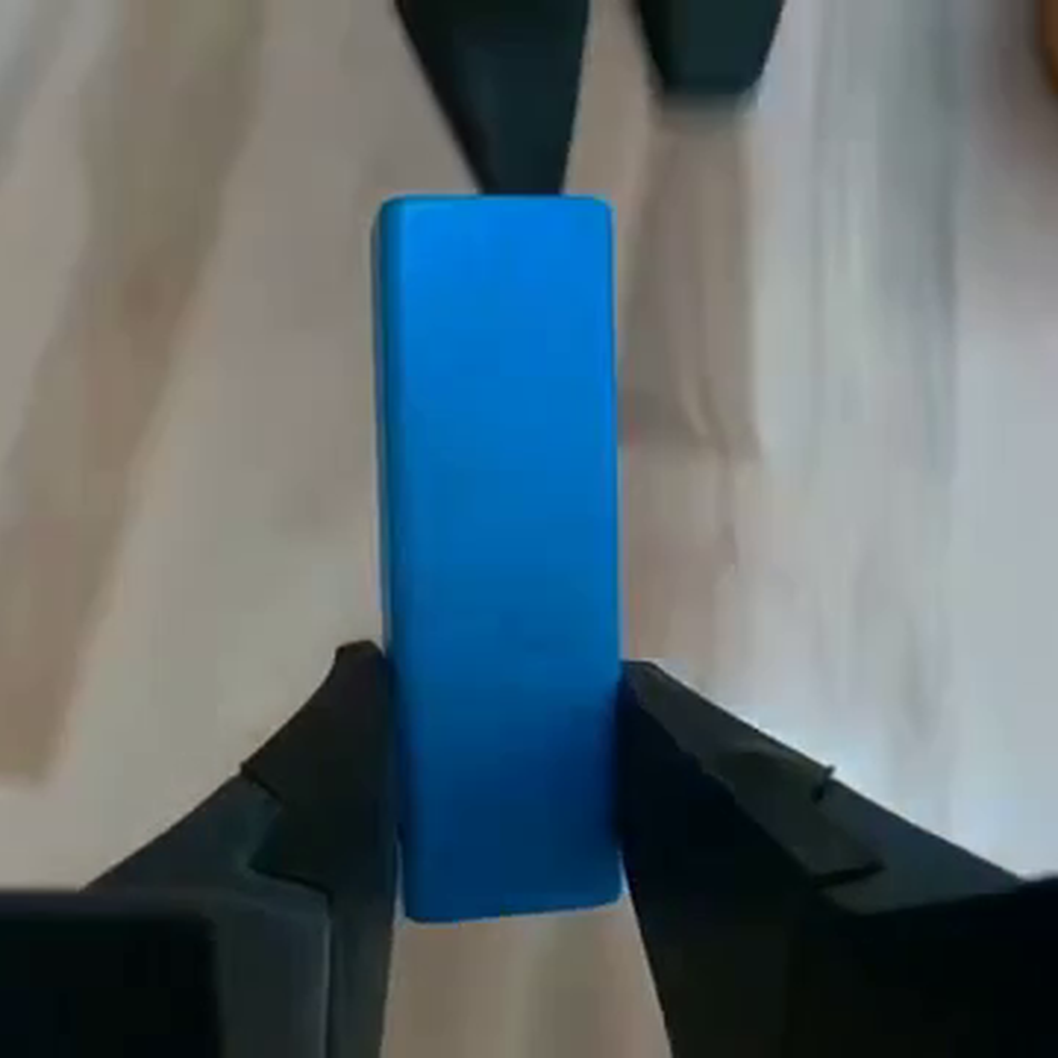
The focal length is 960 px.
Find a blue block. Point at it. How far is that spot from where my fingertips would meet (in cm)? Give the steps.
Where the fingertips would meet: pixel (509, 700), depth ≈ 10.9 cm
Blue block: pixel (501, 545), depth ≈ 9.9 cm
Ahead = object depth − fingertip depth = 9.9 − 10.9 = -1.0 cm
Right of the fingertips ≈ -0.2 cm
Down from the fingertips ≈ -1.8 cm
Total distance = √(ahead² + right² + down²) = √((-1.0)² + (-0.2)² + (-1.8)²) = 2.1 cm
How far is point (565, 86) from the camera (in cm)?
14.8
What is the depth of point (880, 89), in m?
0.282
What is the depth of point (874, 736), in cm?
21.9
